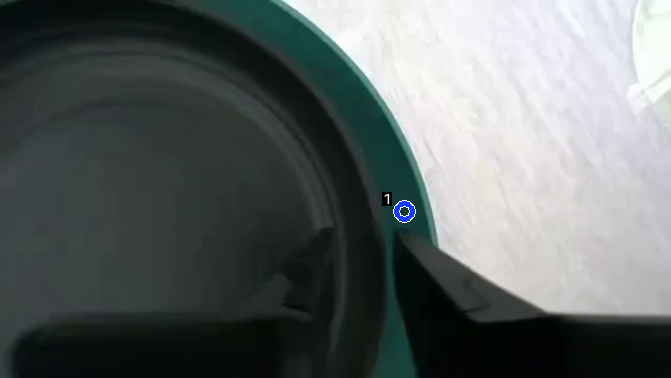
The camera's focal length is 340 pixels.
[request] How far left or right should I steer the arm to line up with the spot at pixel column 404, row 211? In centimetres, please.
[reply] right: 2
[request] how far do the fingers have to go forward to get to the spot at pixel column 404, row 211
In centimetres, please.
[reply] 3
